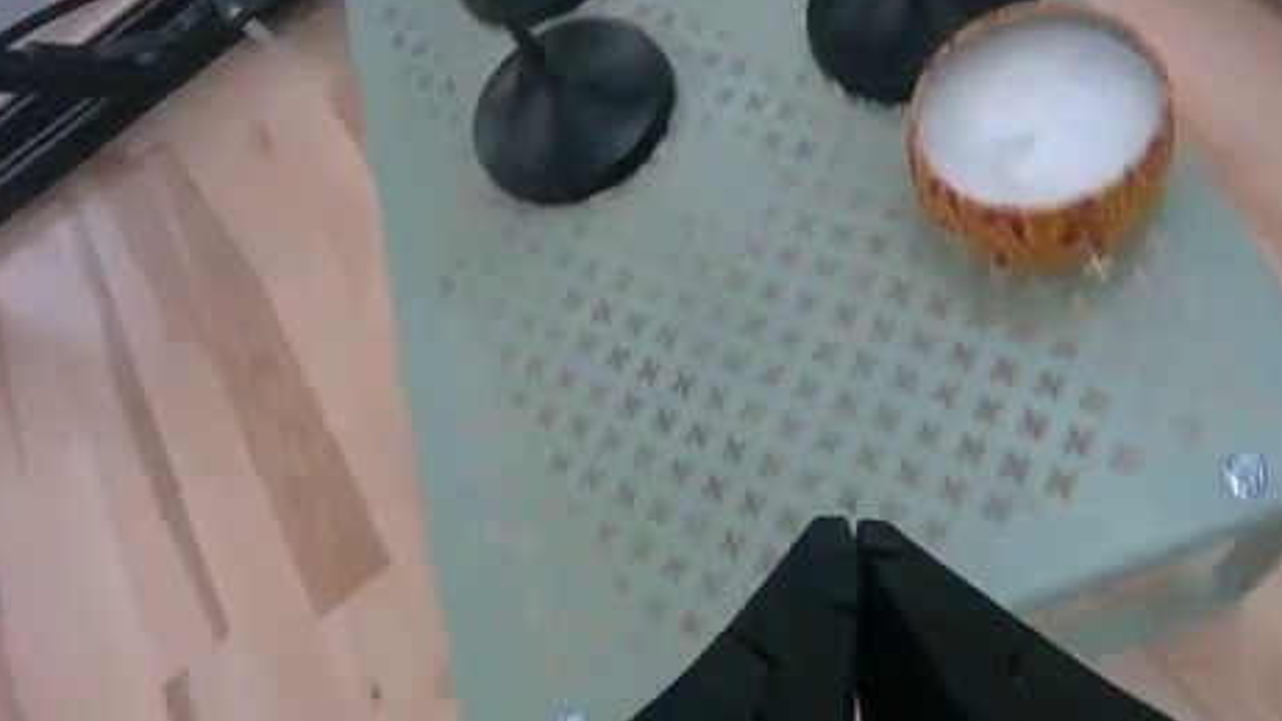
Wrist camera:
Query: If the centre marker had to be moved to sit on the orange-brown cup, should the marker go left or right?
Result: right
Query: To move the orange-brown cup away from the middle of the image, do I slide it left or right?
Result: right
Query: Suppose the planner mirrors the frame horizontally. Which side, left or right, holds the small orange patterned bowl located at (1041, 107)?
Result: left
